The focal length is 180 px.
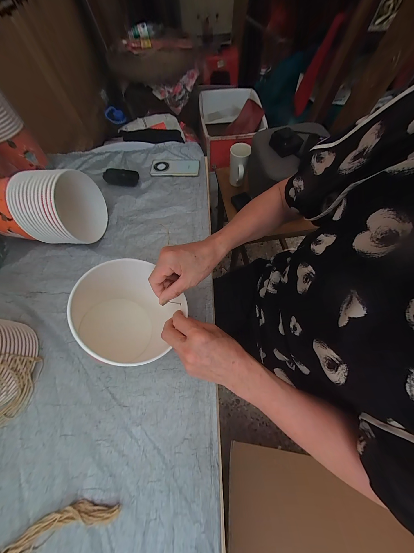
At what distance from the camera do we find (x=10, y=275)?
450 mm

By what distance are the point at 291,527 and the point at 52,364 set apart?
66.7 centimetres

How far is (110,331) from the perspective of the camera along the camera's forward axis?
0.354 meters

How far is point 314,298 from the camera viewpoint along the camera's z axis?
0.876ft

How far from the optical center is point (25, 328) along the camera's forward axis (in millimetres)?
390

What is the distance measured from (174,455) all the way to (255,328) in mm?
266

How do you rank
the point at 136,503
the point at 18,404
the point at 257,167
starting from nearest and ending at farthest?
the point at 136,503 → the point at 18,404 → the point at 257,167

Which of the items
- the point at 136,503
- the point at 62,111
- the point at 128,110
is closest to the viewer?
the point at 136,503

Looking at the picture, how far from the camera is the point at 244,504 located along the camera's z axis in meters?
0.468

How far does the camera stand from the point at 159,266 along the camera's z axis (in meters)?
0.261

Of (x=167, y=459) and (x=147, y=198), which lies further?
(x=147, y=198)

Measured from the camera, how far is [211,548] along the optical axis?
0.261 m

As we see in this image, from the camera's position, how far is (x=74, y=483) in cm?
29.6

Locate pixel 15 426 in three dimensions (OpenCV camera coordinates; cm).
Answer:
(-34.5, 27.0, 32.7)

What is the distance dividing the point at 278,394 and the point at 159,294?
0.223 m

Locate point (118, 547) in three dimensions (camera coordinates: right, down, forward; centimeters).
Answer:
(-12.9, 39.8, 26.6)

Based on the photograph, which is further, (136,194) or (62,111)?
(62,111)

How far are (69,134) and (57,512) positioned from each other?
4.221 ft

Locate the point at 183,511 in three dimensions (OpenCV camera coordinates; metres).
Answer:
(-0.037, 0.363, 0.281)

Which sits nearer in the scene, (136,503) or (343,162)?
(343,162)

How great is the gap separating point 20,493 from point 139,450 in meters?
0.192

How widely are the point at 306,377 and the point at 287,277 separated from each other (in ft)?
0.577

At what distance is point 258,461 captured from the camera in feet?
1.755
